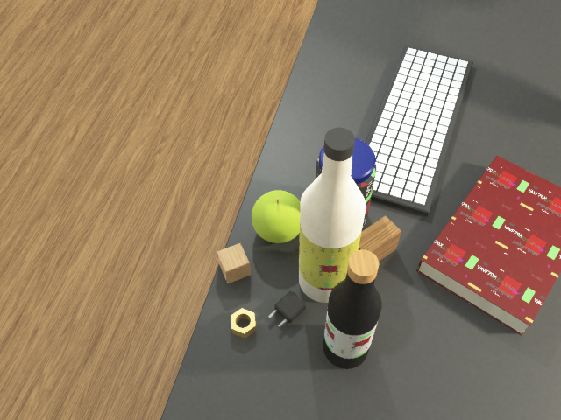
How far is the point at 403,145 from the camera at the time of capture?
36.55 inches

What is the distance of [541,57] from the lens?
1.066m

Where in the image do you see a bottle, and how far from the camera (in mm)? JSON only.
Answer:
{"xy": [352, 312], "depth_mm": 613}

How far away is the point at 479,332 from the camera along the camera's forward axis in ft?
2.507

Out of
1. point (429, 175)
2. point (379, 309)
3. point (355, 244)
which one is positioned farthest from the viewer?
point (429, 175)

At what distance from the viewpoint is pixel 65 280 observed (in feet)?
5.107

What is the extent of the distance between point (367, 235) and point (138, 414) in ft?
2.795

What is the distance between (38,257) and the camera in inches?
62.92

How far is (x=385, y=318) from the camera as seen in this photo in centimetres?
77.8

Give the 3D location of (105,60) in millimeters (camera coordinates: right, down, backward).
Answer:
(-631, -539, -2054)

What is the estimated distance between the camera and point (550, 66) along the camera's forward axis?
1.052 meters

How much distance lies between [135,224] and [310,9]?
44.18 inches

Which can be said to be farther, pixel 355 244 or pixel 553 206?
pixel 553 206

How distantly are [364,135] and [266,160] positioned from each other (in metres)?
0.173

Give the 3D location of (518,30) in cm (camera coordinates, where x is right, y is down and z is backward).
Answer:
(46.4, -35.1, -111.1)

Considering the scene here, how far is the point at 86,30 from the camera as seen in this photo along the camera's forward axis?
215.3cm

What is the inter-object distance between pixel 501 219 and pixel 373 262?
348 mm

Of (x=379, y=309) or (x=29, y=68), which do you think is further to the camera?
(x=29, y=68)
